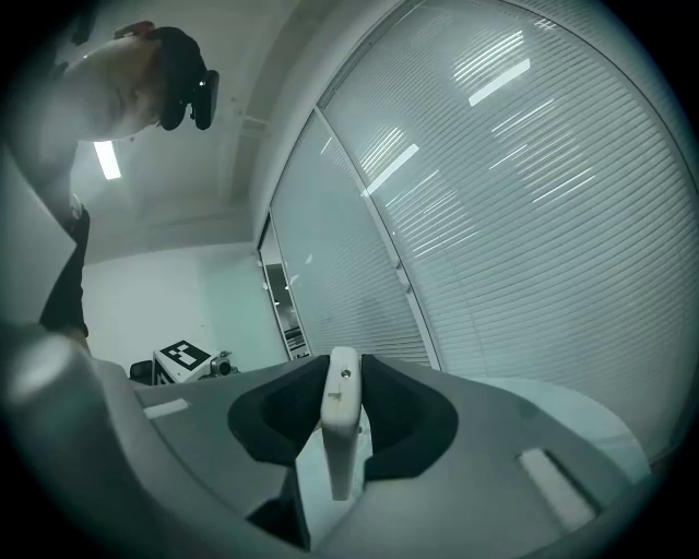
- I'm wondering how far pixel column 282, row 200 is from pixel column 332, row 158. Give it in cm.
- 73.5 centimetres
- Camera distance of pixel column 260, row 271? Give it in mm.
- 2180 millimetres
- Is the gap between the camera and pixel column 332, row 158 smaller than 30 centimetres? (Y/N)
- N
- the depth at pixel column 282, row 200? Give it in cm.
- 132.4 centimetres
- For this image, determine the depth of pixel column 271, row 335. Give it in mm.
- 1974 millimetres
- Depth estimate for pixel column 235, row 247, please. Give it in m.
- 2.082 metres
